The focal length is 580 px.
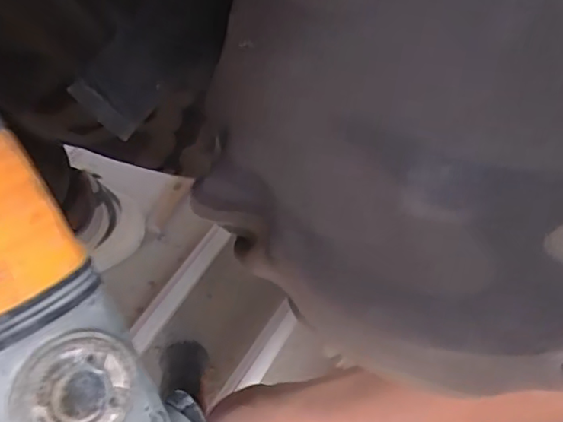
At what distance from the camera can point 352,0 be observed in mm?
114

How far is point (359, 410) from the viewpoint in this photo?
332 millimetres

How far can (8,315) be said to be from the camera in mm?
192

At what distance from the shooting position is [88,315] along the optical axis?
21.2 cm

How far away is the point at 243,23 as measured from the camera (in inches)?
5.27

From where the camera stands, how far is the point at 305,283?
0.146m

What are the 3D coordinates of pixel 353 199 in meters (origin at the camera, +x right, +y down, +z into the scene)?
(0.015, -0.001, 0.118)

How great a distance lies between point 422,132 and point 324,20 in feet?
0.093

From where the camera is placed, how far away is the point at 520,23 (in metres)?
0.106

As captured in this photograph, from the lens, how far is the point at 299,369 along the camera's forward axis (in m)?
0.552

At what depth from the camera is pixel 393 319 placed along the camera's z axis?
127 millimetres

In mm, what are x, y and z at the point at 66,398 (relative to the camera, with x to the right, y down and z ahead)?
(-77, 69, 203)

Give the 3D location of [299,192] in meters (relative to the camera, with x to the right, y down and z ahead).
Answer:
(0.004, -0.003, 0.128)
